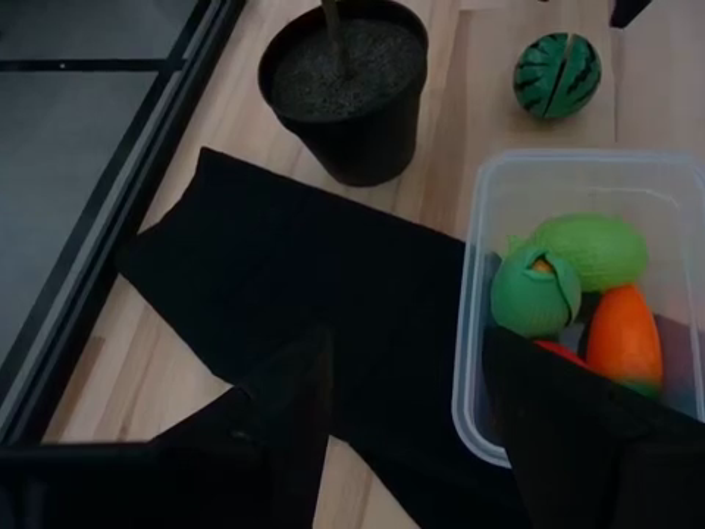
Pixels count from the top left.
Query: Any idea how wide the dark green striped ball at (558,72) is? Tell me briefly.
Result: That'd be about 2.5 inches.
Query: How far would I have to move to get from the cloth at (268,257) to the dark green striped ball at (558,72) in a straight line? Tell me briefly.
Result: 10.3 inches
Query: Need depth of the cloth at (268,257) from the camera. Tell me briefly.
Result: That's 15.1 inches.
